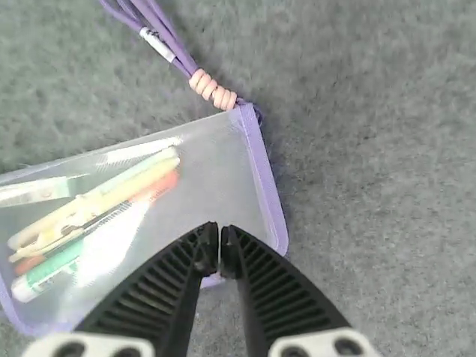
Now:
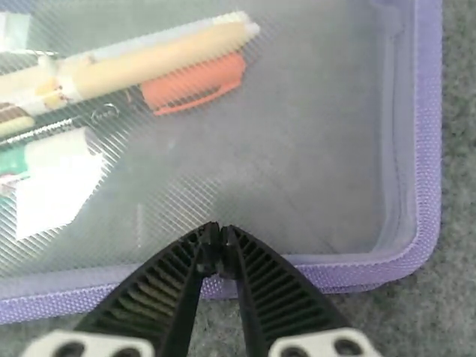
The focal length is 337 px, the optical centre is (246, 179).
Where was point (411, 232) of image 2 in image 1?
[284, 236]
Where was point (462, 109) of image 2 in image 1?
[300, 165]
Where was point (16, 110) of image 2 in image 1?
[71, 227]
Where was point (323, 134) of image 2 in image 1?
[231, 197]
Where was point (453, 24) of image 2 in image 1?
[289, 118]
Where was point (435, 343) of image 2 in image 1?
hidden
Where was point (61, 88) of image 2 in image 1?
[90, 209]
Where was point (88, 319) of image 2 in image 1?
on the gripper
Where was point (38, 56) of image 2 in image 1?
[75, 195]
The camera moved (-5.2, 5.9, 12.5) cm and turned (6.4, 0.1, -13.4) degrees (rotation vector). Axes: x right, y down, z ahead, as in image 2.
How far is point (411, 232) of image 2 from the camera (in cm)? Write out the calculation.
Match in image 1: (284, 236)
Lens distortion: small
With the camera's turn undone = (284, 236) rotated by (-6.4, -0.1, 13.4) degrees = (265, 283)
Shift in x = 265 - 411 = -146 px
Pixels from centre = 265 - 246 = 19 px
Depth = (focal length × move right - pixels from centre × move ahead) / shift = (337 × (-5.2) - 19 × 12.5) / (-146) = (-1752.4 - 237.5) / (-146) = -1989.9 / (-146) = 13.6 cm
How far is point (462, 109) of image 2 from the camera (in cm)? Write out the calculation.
Match in image 1: (300, 165)
Lens distortion: small
With the camera's turn undone = (300, 165) rotated by (-6.4, -0.1, 13.4) degrees = (297, 215)
Shift in x = 297 - 462 = -165 px
Pixels from centre = 297 - 246 = 51 px
Depth = (focal length × move right - pixels from centre × move ahead) / shift = (337 × (-5.2) - 51 × 12.5) / (-165) = (-1752.4 - 637.5) / (-165) = -2389.9 / (-165) = 14.5 cm
